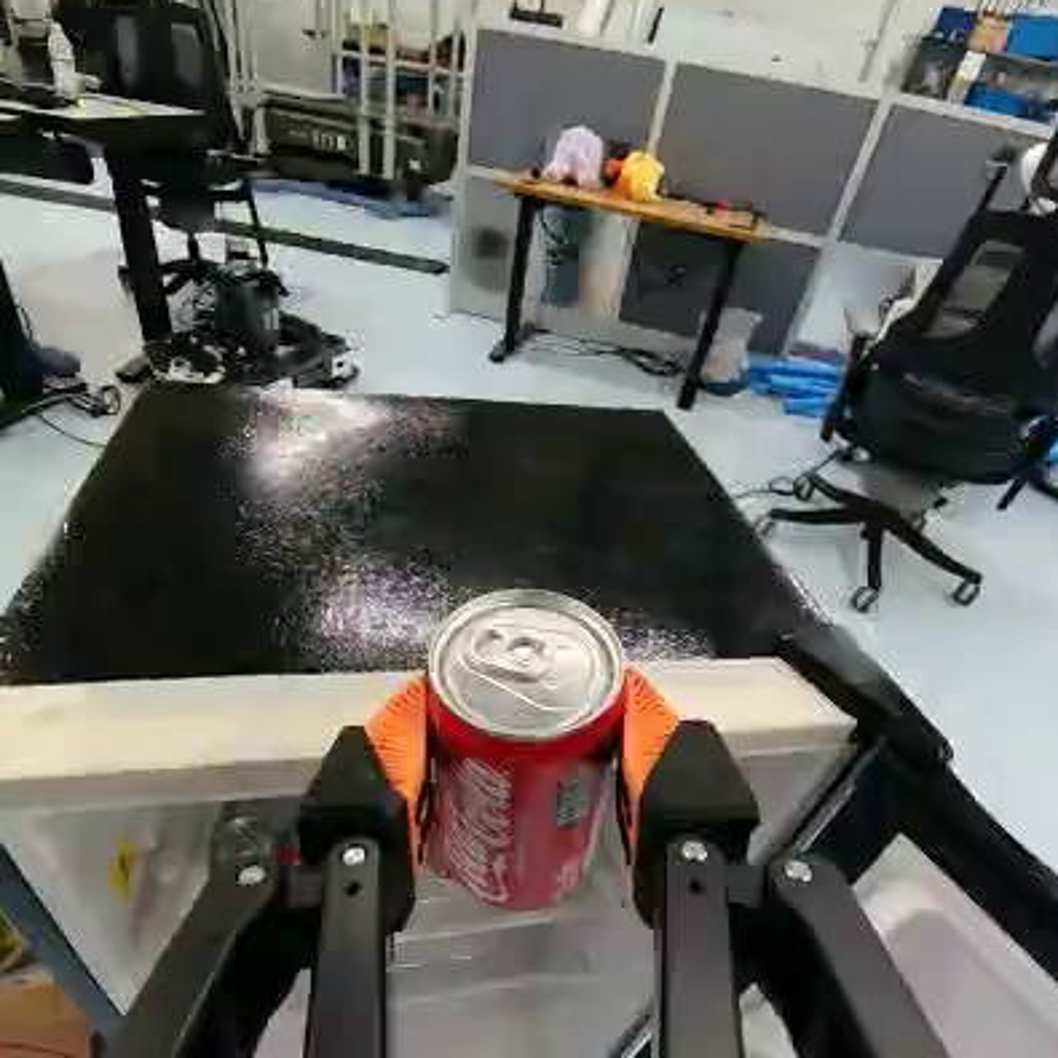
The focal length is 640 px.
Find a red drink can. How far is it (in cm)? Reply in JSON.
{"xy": [526, 665], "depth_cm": 18.7}
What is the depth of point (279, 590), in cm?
35.8
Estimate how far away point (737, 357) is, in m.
2.924
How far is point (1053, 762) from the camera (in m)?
1.484
